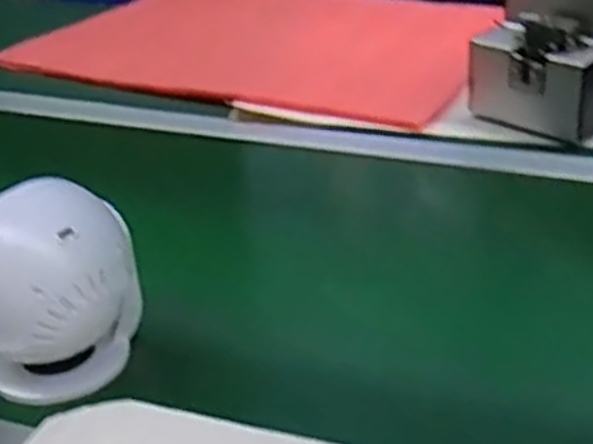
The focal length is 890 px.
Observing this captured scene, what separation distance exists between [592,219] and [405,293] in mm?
314

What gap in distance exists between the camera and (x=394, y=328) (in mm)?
1459

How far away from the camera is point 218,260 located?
1.438 meters

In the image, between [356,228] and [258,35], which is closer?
[258,35]

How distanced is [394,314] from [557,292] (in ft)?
0.859

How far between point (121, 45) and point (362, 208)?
0.457m

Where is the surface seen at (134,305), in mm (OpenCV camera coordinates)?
(-104, 54, 582)

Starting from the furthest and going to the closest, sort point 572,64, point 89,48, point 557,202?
point 557,202, point 89,48, point 572,64

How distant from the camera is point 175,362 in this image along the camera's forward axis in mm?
1470

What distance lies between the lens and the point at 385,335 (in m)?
1.463

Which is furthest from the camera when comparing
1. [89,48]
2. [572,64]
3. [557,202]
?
[557,202]

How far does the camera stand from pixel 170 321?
57.95 inches

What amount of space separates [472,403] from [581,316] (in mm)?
228

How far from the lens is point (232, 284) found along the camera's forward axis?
144.8 cm

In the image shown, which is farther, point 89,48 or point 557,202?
point 557,202

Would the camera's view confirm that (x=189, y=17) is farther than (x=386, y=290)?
No

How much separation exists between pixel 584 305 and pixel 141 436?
1.039m

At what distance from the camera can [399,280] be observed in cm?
143.8

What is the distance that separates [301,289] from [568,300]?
1.384 ft

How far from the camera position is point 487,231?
1387 millimetres

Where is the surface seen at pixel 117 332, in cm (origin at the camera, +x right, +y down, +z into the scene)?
(-11.4, 7.1, 57.6)

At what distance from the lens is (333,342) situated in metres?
1.475

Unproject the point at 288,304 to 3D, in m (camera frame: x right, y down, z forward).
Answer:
(-0.013, 0.134, 1.458)
